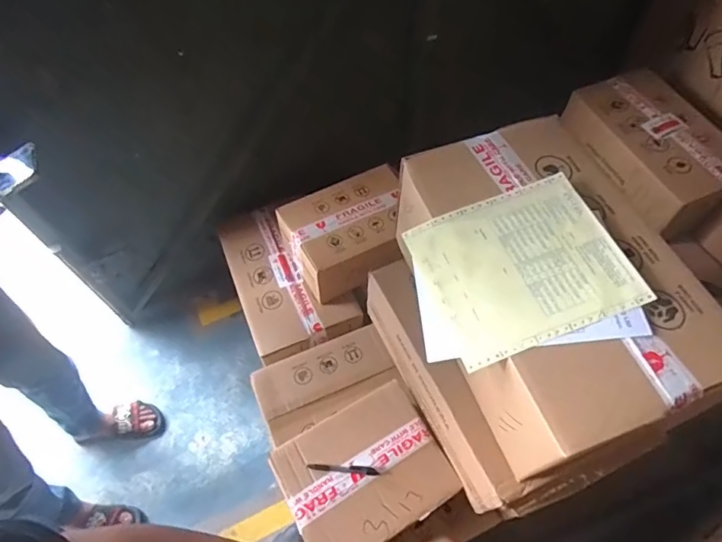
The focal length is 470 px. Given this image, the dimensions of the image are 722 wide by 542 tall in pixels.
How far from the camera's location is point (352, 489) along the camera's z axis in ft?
2.882

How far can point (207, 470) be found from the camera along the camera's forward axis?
1.479 m

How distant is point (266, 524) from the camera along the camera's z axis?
1357mm

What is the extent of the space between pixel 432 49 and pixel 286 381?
1005mm

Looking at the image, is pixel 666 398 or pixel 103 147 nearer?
pixel 666 398

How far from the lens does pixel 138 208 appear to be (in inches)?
55.54

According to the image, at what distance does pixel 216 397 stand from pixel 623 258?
1322mm

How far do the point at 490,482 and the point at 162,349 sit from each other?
1338mm

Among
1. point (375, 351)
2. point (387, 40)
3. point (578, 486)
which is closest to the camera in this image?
point (578, 486)

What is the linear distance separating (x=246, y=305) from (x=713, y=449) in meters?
1.385

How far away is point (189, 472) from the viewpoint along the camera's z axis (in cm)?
146.5

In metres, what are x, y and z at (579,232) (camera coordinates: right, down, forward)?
(0.325, -0.057, 0.705)

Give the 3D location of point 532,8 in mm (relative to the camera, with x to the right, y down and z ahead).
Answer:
(507, -775, 1402)

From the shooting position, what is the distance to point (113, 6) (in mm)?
1003

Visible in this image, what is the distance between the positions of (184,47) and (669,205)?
131.6cm

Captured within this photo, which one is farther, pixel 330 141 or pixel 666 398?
pixel 330 141

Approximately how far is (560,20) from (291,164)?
0.952 m

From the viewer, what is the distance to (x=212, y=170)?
1415 mm

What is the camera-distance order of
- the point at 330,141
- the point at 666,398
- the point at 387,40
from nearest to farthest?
1. the point at 666,398
2. the point at 387,40
3. the point at 330,141

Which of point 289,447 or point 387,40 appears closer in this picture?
point 289,447

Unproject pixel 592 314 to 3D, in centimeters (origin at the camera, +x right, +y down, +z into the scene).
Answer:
(31.1, 5.9, 63.9)

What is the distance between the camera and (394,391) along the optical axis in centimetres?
97.4

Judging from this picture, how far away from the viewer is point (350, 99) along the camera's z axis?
136.0 cm
